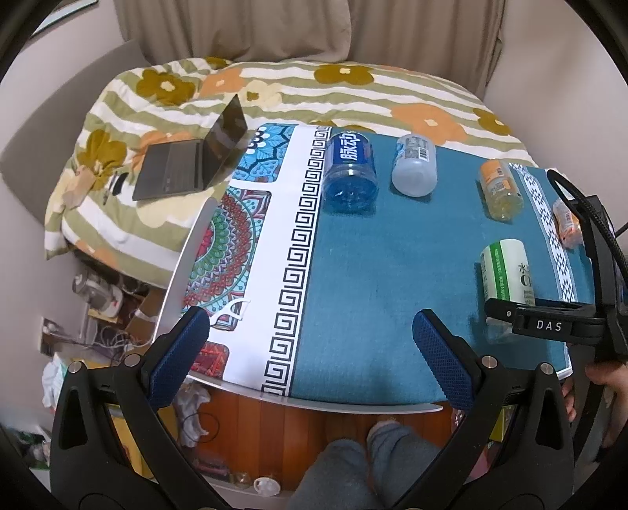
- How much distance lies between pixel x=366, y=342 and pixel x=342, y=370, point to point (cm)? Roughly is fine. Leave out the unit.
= 4
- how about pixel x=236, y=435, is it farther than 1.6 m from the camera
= no
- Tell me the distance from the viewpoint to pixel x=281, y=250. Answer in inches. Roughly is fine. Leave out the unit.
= 10
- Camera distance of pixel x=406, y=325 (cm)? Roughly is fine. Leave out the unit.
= 22
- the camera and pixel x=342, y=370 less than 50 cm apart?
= yes
